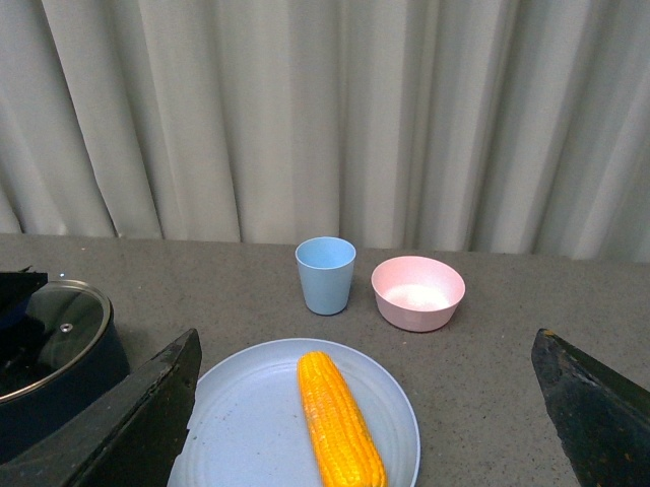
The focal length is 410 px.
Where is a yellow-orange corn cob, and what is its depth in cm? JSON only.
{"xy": [348, 459], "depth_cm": 31.2}
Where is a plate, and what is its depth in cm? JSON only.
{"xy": [247, 440], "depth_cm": 37.8}
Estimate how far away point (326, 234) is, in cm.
69.9
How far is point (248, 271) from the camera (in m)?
0.64
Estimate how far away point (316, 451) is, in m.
0.33
